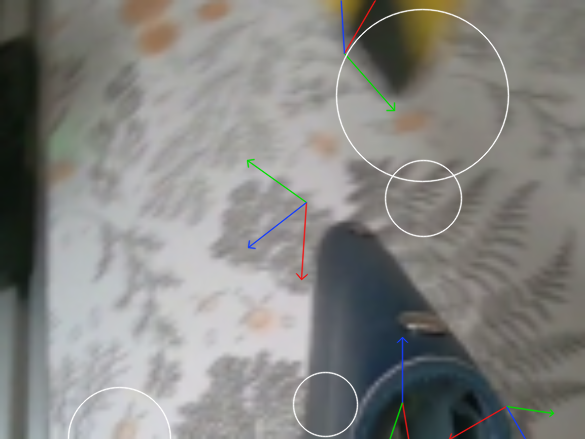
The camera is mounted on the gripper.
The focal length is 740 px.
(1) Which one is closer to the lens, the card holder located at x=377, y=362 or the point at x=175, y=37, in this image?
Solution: the card holder located at x=377, y=362
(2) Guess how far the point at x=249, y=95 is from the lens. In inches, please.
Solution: 16.0 inches
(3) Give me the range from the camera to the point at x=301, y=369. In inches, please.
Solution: 11.7 inches
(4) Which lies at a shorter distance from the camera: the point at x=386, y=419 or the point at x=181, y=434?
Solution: the point at x=386, y=419
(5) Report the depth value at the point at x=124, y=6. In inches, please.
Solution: 19.7 inches
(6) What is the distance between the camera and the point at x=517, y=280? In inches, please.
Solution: 11.4 inches
